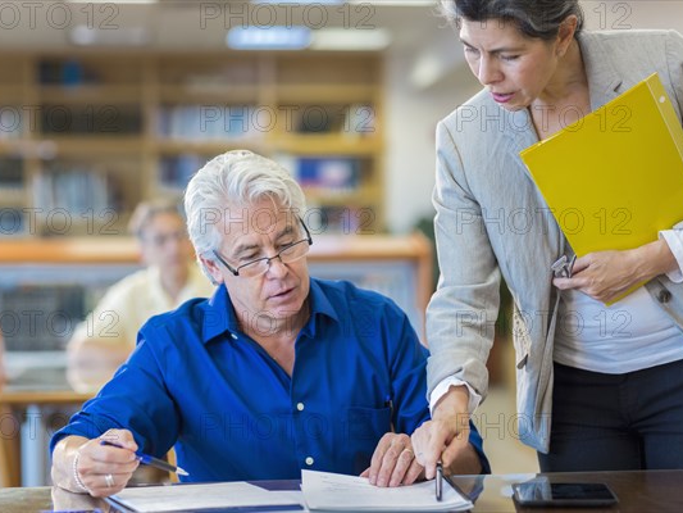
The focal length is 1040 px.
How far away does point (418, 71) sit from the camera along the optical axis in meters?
8.17

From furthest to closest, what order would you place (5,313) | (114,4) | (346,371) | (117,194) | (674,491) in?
1. (117,194)
2. (114,4)
3. (5,313)
4. (346,371)
5. (674,491)

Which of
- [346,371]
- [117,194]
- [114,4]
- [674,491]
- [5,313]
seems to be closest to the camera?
[674,491]

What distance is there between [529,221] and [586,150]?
0.15m

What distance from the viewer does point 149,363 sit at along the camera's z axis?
1844mm

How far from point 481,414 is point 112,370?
3.18m

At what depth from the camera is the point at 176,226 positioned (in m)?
3.82

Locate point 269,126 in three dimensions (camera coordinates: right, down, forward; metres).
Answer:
(-0.59, -1.06, 8.54)

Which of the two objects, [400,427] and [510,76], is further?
[400,427]

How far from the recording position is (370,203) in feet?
28.8

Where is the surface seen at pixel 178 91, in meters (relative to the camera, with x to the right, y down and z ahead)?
(-1.34, -1.36, 8.60)

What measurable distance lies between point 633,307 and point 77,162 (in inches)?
295

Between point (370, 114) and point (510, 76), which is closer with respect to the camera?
point (510, 76)

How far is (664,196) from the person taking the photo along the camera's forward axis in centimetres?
162

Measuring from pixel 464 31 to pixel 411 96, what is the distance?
7305 mm

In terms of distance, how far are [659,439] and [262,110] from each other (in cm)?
728

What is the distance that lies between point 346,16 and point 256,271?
506 centimetres

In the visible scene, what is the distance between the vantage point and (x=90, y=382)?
125 inches

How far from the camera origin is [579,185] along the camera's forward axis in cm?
163

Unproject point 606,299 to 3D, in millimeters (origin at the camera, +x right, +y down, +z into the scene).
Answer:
(408, 66, 1613)

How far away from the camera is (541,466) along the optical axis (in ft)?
5.80

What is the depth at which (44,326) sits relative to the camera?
3.98m

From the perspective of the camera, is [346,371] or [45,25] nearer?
[346,371]
